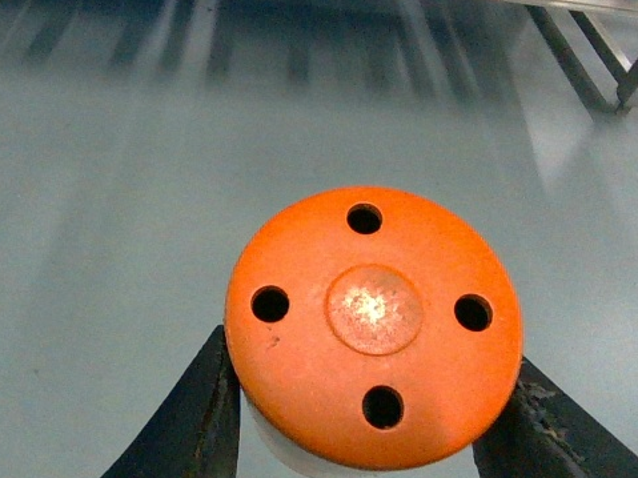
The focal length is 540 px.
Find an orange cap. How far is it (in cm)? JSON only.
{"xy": [372, 321], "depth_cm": 7.4}
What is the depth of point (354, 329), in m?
0.07
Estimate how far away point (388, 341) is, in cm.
7.3
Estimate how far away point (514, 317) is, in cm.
7.6
